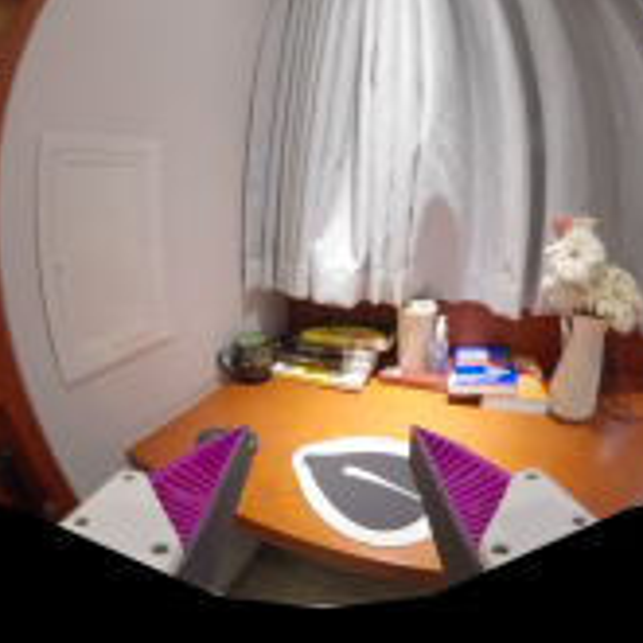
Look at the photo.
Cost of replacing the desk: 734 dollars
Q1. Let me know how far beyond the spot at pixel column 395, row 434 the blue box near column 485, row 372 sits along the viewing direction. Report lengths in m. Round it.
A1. 0.09

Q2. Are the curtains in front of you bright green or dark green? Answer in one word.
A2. Grey

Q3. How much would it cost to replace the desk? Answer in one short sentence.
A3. Replacing the desk would cost 734 dollars.

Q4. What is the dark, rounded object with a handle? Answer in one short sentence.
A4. It is a mug.

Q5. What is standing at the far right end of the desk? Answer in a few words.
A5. A vase of flowers

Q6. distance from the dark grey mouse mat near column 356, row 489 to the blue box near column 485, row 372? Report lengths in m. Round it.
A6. 0.39

